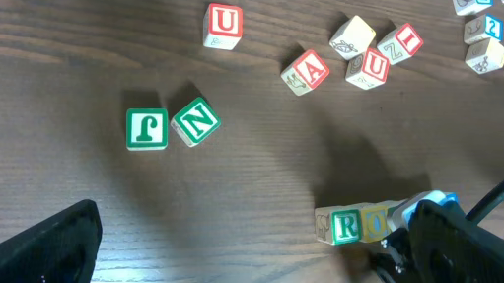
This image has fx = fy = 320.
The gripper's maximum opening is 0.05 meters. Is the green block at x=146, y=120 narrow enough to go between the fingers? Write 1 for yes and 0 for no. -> 1
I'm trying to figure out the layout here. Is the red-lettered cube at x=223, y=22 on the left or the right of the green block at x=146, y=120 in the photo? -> right
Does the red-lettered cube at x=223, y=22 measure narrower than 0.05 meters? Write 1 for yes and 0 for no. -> 1
